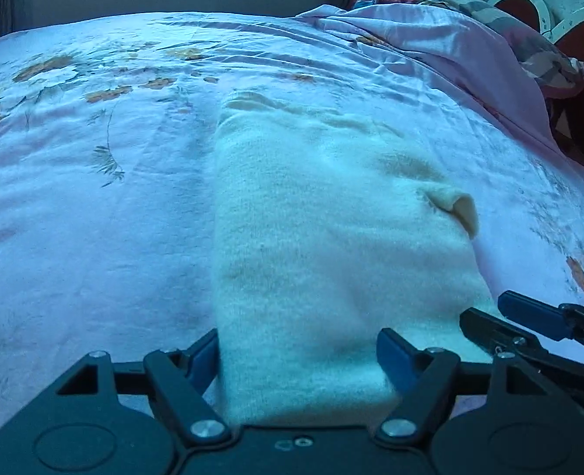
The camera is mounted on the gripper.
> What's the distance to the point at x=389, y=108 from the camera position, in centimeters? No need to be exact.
42cm
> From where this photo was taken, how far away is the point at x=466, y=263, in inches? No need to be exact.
8in
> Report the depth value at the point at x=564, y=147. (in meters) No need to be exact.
0.68m
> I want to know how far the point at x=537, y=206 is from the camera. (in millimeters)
361mm
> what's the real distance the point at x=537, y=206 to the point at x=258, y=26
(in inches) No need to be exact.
27in
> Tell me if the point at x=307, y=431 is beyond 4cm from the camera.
Yes
